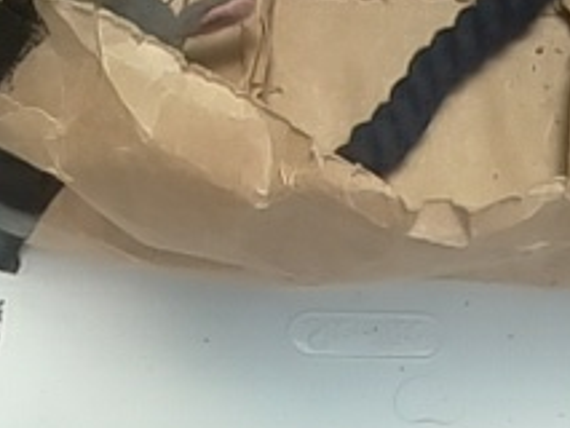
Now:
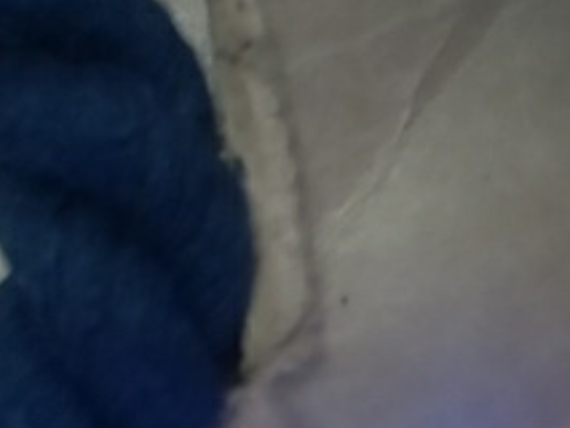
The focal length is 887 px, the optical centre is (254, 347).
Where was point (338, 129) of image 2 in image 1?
out of view
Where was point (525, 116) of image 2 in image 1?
out of view
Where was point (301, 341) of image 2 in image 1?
out of view
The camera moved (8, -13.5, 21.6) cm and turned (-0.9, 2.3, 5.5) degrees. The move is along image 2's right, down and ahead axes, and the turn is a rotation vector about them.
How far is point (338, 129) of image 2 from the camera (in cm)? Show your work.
Same point in image 1: out of view, so can't triangulate
Depth ≈ 6.9 cm
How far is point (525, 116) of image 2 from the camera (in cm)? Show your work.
Same point in image 1: out of view, so can't triangulate
Depth ≈ 6.9 cm
